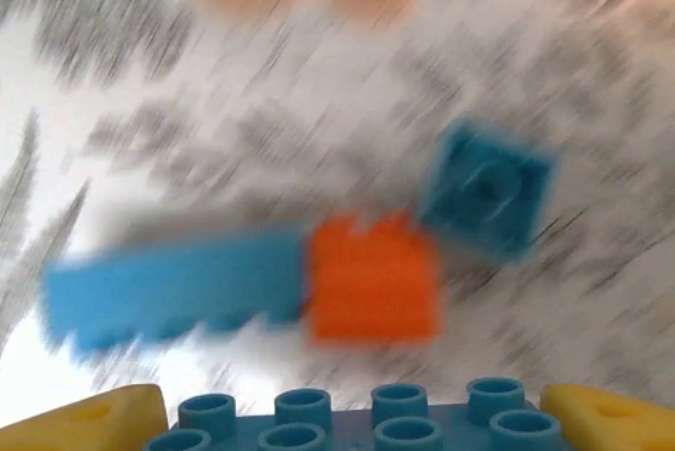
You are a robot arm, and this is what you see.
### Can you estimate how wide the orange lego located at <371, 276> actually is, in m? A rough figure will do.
0.03

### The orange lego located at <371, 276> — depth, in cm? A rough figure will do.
14

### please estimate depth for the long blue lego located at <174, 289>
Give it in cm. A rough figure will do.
13

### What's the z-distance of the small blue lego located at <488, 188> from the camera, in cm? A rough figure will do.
15

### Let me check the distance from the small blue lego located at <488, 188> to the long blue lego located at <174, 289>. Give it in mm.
87

